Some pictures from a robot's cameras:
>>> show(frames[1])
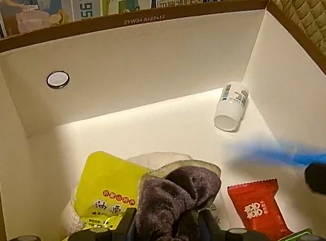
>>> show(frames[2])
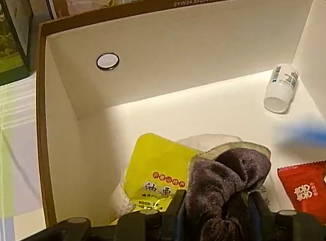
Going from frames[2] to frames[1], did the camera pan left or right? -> right
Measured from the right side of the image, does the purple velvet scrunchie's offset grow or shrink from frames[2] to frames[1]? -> grow
